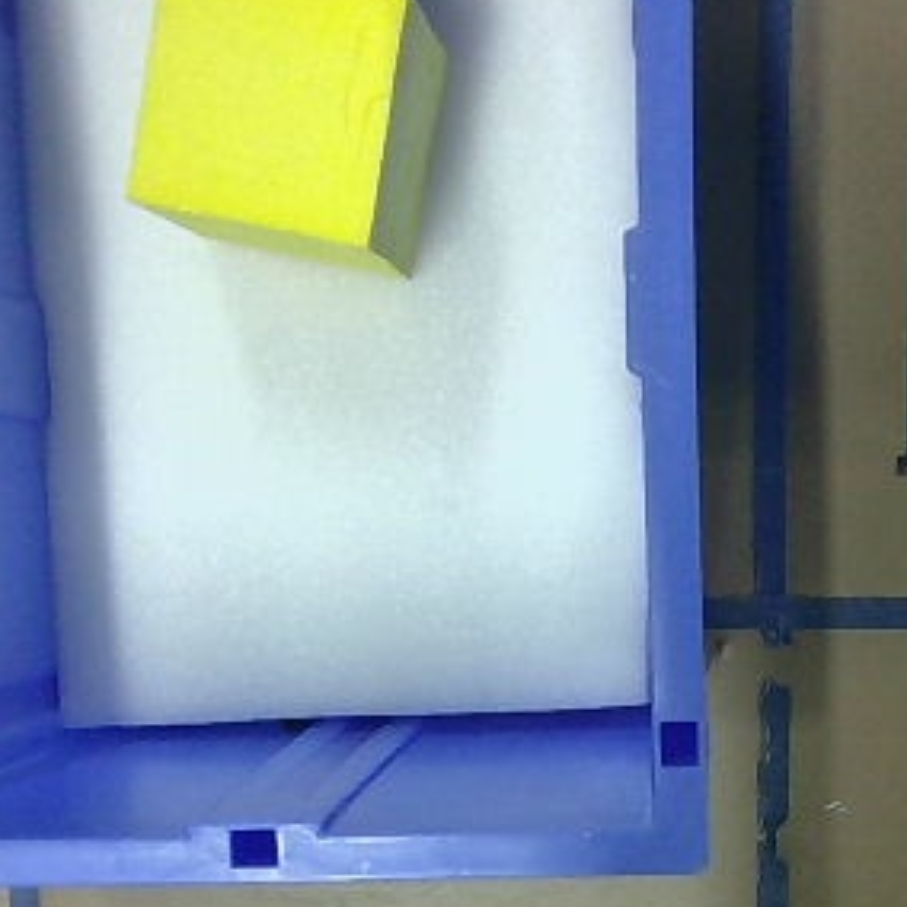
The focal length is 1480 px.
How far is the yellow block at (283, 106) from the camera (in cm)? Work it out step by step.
Physical size ≈ 7.0 cm
Edges: (146, 81), (432, 133)
Size in the image = √((432 − 146)² + (133 − 81)²) = 291 px
Depth = focal length × physical size / size in the image = 1480 × 7.0 / 291 = 35.6 cm
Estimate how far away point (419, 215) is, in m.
0.398
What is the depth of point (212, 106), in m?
0.352
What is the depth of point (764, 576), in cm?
45.1
